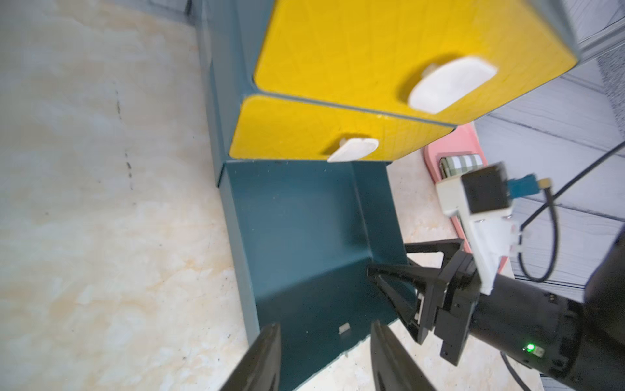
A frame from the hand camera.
What lateral correction lines the TCP up with the yellow drawer at column 283, row 129?
[A] left by 21 mm
[B] right by 21 mm
Answer: [A] left by 21 mm
Along the approach vector, what's the offset from the TCP to the yellow drawer at column 283, row 129?
[A] 151 mm
[B] 303 mm
[C] 37 mm
[D] 75 mm
Answer: [D] 75 mm
Report the yellow drawer at column 283, row 129's offset above or below the gripper's aim line in the tool frame.
[A] down by 67 mm
[B] up by 67 mm
Answer: [B] up by 67 mm
